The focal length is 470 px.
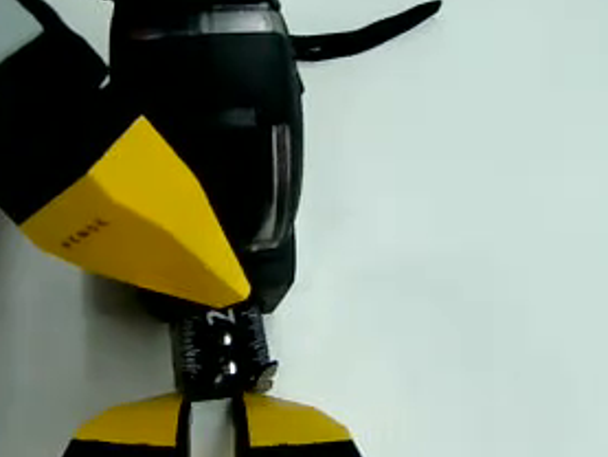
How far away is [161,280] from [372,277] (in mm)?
87

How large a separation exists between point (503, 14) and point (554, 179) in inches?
5.80

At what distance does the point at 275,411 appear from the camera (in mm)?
101

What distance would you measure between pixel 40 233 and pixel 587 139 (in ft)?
0.84

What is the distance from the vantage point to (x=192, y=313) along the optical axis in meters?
0.13

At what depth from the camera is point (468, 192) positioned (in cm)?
18.4

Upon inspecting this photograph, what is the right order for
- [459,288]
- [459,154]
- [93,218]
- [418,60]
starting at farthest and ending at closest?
[418,60], [459,154], [459,288], [93,218]

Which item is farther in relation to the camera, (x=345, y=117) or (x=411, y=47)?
(x=411, y=47)

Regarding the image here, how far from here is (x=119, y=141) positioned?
7.0 cm

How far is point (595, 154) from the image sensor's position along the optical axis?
8.38 inches

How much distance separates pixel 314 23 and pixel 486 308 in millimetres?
169

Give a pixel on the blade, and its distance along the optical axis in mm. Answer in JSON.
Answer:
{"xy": [224, 348], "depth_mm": 124}

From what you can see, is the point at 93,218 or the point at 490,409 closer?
the point at 93,218

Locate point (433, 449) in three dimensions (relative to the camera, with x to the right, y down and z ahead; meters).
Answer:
(0.043, 0.069, 0.130)

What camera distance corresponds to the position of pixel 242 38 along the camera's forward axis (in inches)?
3.73

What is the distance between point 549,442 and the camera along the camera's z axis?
13.3 centimetres

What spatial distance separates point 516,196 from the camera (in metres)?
0.19

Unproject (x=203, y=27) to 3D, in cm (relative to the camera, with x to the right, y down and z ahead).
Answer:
(-2.1, -4.4, 9.4)
